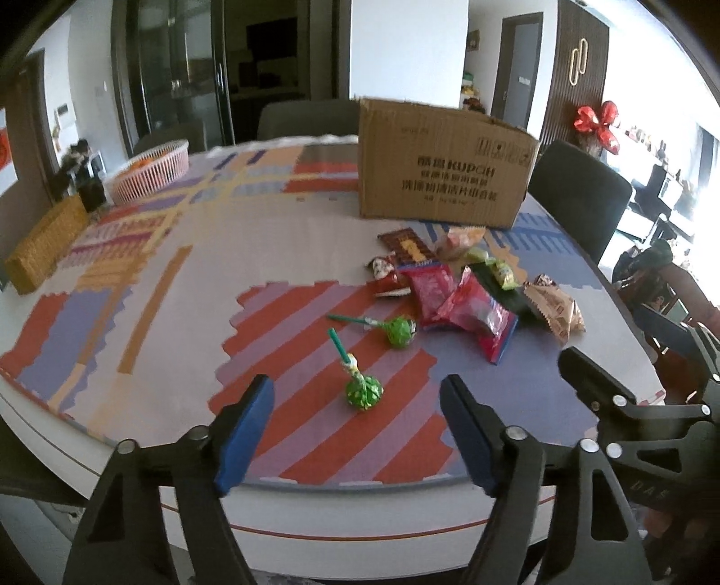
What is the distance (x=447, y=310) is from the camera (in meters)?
0.215

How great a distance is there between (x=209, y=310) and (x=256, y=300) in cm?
5.0

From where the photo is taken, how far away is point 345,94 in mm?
1132

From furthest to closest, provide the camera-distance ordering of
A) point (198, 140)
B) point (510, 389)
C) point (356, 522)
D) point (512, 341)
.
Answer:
1. point (198, 140)
2. point (512, 341)
3. point (510, 389)
4. point (356, 522)

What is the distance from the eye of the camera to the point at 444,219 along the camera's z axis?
1.159 ft

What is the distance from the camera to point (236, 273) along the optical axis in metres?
0.283

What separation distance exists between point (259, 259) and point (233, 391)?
0.528 ft

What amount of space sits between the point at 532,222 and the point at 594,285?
6.21 inches

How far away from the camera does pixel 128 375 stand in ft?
0.623

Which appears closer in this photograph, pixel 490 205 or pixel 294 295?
pixel 294 295

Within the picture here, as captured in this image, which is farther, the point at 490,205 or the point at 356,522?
the point at 490,205

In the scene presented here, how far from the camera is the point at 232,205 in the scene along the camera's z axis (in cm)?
39.4

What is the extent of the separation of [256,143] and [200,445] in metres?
0.843

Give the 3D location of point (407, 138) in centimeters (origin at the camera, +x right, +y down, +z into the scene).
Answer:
(5.8, -19.0, 26.9)

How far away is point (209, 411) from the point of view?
18.0 cm

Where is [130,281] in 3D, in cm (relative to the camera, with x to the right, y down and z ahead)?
(-30.0, -3.2, 27.5)

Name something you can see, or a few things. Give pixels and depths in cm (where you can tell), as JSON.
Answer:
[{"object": "tan packet", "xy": [554, 305], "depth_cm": 21.7}, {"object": "pink basket", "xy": [153, 171], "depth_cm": 43.9}, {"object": "open cardboard box", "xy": [446, 166], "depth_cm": 29.2}, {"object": "woven box", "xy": [44, 244]}]

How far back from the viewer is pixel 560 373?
0.376ft
